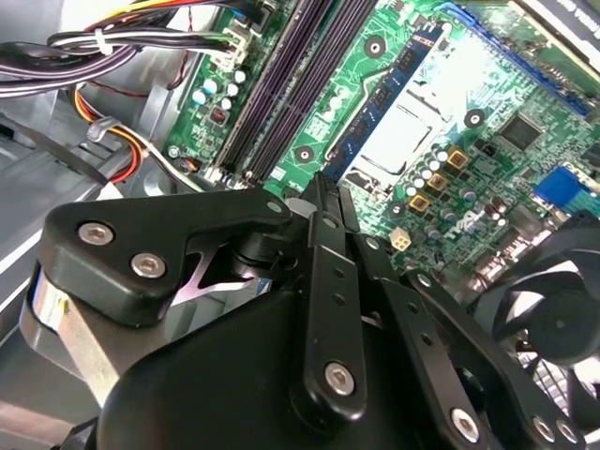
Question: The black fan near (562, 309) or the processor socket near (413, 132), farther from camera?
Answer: processor socket

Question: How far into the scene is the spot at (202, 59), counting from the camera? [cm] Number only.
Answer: 21.3

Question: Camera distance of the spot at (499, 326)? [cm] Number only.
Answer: 21.8

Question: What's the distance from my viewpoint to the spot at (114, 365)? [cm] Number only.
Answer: 6.6

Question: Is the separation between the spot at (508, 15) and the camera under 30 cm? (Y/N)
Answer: Y

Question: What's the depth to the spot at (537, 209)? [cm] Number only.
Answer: 25.0

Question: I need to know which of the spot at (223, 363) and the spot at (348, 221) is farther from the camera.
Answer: spot at (348, 221)

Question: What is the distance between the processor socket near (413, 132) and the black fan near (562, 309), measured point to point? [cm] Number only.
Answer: 12.3

